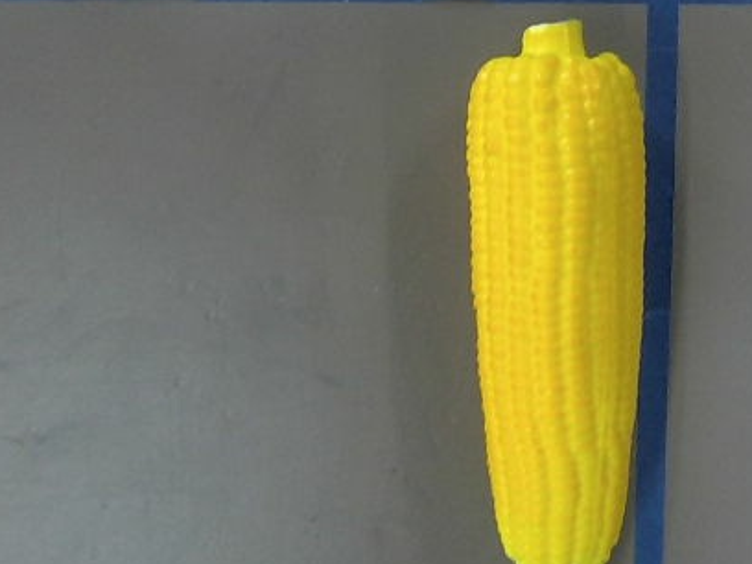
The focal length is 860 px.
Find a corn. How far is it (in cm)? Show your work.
Position in the image: (557, 142)
Opposite edges: (478, 337), (640, 330)
Apparent size = sqrt((640 - 478)^2 + (337 - 330)^2) = 162 px
Physical size ≈ 4.7 cm
Depth = focal length * physical size / apparent size = 860 * 4.7 / 162 = 25.0 cm
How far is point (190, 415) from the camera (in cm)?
28.2
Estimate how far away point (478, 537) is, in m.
0.29
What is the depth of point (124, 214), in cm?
27.0
